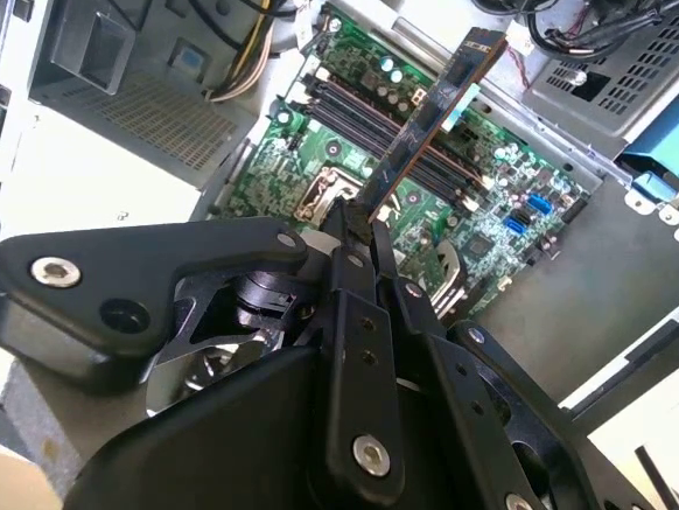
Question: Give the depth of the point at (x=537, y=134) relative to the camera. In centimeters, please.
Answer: 35.3 centimeters

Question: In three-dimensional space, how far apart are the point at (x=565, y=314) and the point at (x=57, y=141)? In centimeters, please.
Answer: 33.3 centimeters

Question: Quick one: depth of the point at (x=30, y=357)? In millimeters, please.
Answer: 64 millimeters

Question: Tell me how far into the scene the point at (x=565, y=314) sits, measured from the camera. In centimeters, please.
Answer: 33.5 centimeters

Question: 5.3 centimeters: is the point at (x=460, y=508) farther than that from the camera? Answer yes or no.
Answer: yes

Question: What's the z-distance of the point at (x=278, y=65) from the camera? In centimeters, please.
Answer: 33.1 centimeters

